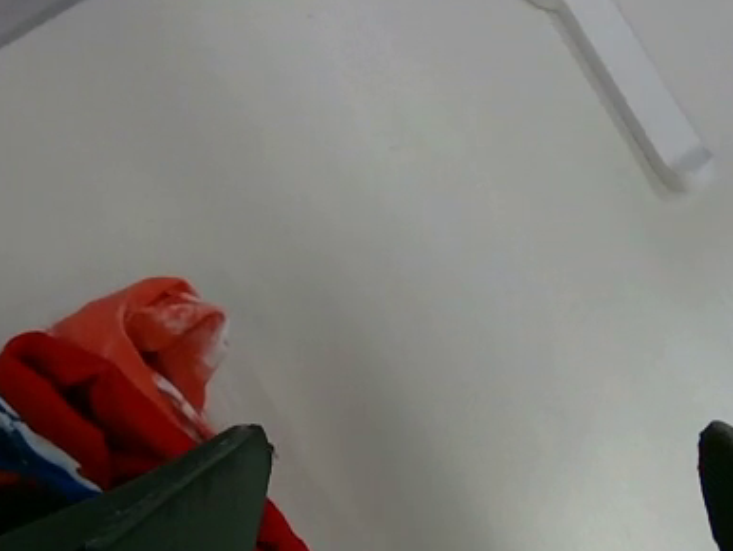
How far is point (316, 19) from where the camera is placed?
21.87 inches

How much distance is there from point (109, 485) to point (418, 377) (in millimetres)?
207

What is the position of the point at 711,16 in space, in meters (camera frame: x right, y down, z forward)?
(0.237, -0.179, 0.498)

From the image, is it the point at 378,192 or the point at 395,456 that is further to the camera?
the point at 378,192

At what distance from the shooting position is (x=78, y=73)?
584mm

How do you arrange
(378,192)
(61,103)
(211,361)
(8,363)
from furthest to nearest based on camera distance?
(61,103) > (378,192) > (211,361) > (8,363)

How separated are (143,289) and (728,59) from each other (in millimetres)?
401

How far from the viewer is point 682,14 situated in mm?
502

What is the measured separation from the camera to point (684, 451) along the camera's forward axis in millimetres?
446

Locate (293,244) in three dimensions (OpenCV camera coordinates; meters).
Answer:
(-0.049, -0.021, 0.527)

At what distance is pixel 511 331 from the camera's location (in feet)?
1.589

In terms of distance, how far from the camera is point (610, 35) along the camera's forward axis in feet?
1.608

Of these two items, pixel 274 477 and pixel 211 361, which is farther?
pixel 274 477

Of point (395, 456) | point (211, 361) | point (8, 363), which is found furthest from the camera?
point (395, 456)

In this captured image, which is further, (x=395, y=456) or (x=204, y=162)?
(x=204, y=162)

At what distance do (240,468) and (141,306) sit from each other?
0.860 ft

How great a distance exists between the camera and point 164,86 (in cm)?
56.9

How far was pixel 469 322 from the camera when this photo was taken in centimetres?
49.1

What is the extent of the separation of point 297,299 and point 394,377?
8.6cm

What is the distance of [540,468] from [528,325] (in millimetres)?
94

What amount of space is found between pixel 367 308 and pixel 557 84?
202 mm

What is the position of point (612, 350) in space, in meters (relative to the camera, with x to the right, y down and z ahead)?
(0.161, 0.049, 0.468)

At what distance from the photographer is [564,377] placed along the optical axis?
1.546 ft
